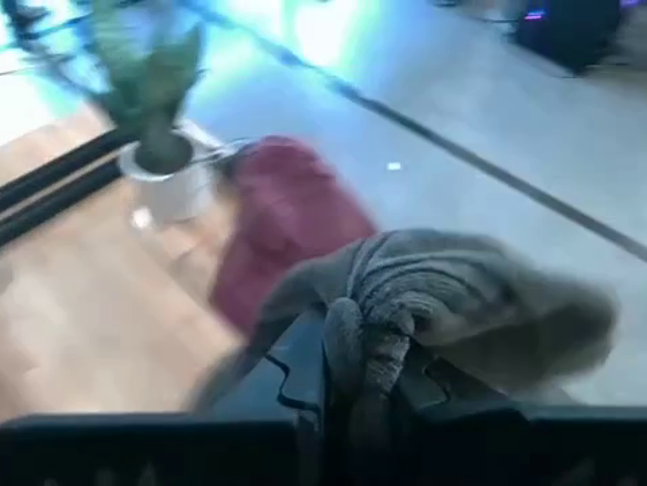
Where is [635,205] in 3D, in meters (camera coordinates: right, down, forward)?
(1.252, -0.149, 1.821)

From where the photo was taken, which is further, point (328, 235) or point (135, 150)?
point (135, 150)

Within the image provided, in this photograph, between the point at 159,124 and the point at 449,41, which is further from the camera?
the point at 449,41

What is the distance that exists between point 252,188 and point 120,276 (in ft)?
0.73

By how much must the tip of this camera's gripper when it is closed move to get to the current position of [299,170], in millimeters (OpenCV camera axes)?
(-25, -81, 269)

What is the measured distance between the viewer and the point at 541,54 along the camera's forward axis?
249.6 cm

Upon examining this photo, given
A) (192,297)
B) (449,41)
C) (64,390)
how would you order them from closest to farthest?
(64,390)
(192,297)
(449,41)

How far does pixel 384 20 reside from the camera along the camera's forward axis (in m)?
2.67

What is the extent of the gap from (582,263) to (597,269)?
50mm

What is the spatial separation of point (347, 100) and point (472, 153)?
654mm

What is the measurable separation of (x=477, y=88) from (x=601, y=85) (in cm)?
65.9

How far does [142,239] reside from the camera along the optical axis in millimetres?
528

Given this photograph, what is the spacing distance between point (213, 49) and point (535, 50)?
180.1 cm

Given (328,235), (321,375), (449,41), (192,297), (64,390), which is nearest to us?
(321,375)

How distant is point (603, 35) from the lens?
7.365 ft

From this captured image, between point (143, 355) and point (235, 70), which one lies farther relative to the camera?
point (235, 70)

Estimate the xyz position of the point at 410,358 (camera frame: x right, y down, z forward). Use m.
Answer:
(0.014, 0.019, 0.074)

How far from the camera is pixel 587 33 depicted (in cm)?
228.6

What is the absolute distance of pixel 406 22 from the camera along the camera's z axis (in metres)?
2.67

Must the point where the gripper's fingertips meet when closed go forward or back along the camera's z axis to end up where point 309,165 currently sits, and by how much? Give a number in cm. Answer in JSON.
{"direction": "forward", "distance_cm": 26.8}

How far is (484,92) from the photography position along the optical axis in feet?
7.41

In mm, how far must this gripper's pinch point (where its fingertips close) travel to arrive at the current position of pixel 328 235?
246

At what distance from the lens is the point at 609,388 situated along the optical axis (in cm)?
134.9

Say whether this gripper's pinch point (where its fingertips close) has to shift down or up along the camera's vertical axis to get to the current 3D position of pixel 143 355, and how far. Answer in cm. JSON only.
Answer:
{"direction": "down", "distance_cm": 9.8}

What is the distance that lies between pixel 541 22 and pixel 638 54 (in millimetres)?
545

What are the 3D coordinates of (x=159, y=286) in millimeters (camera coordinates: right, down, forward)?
(-188, 50, 490)

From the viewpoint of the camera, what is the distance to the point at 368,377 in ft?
0.26
